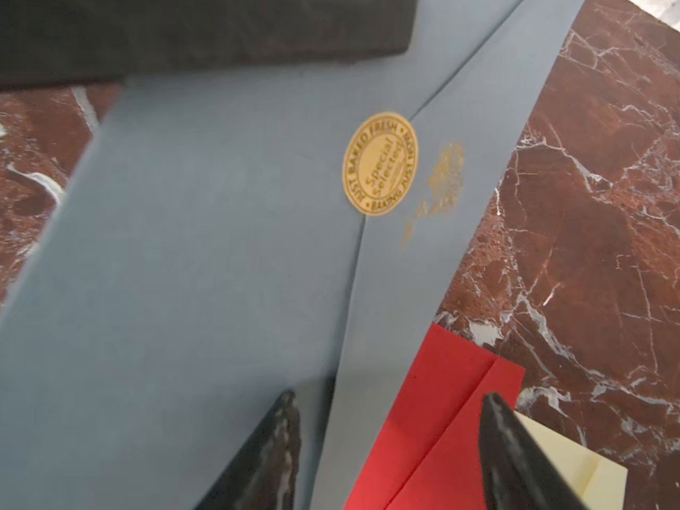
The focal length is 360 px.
Along the hand's own axes, what displacement gets it to the red envelope? -> Right 3 centimeters, down 10 centimeters, forward 7 centimeters
gripper cam: up or down to line up with the round gold seal? -> Up
Measured only along the gripper's pointing direction, how far away from the fingertips is the round gold seal? -> About 2 centimeters
